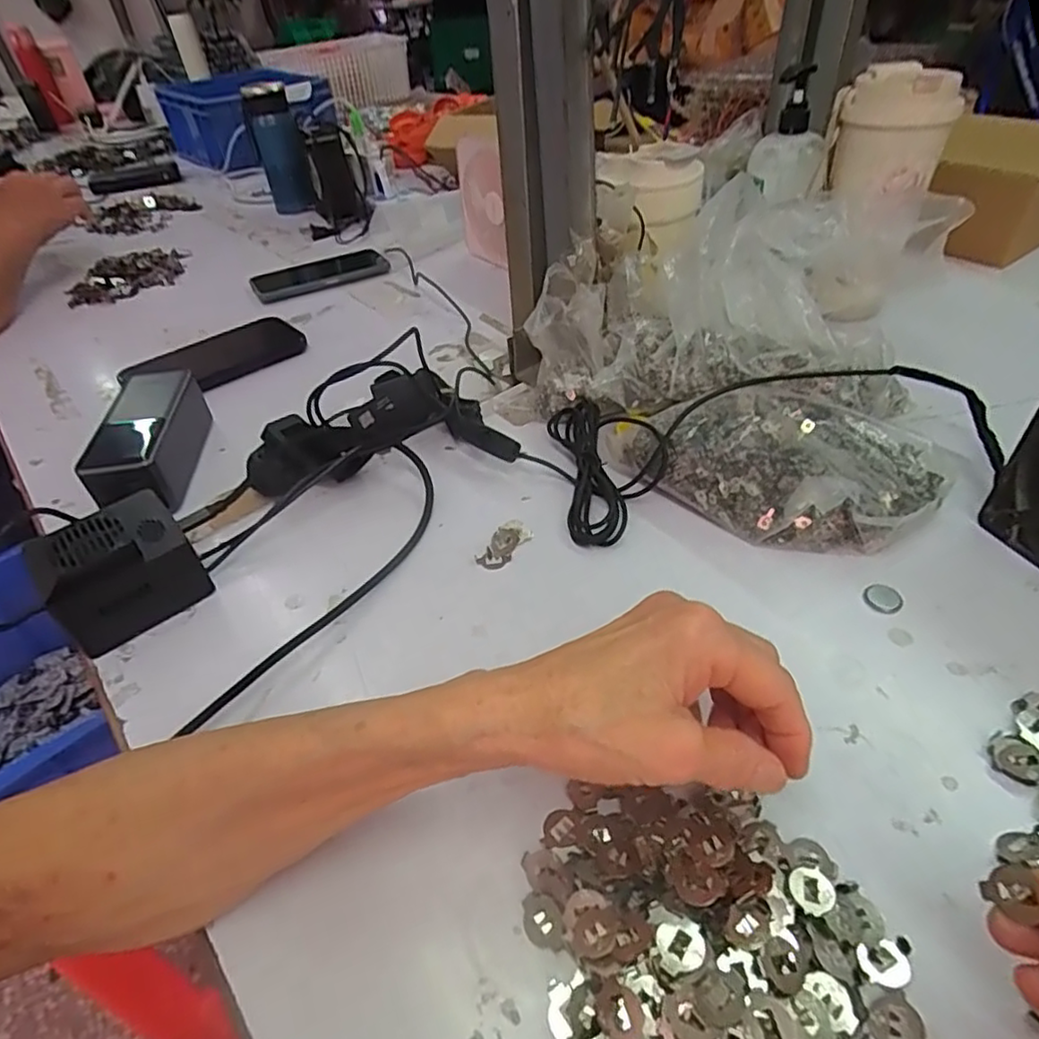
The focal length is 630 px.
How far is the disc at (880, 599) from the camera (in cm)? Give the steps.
Opposite edges: (862, 599), (903, 599)
Actual size across the view ≈ 2.3 cm
Apparent size = 903 - 862 = 41 px
Distance from the camera = focal length × actual size / apparent size = 630 × 2.3 / 41 = 35.3 cm
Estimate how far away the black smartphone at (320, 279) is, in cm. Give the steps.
Opposite edges: (253, 291), (386, 259)
Actual size across the view ≈ 16.9 cm
Apparent size = √((386 - 253)² + (291 - 259)²) = 137 px
Distance from the camera = focal length × actual size / apparent size = 630 × 16.9 / 137 = 77.7 cm
